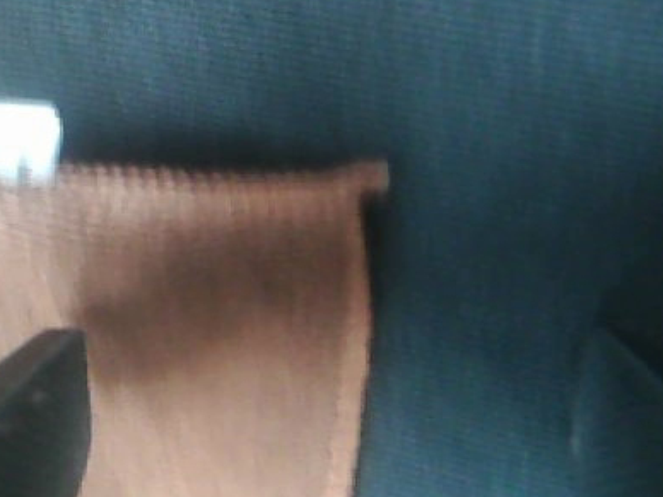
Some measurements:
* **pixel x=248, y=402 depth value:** 5.2 in.
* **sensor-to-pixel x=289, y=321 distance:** 5.0 in.
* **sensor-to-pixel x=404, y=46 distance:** 4.5 in.
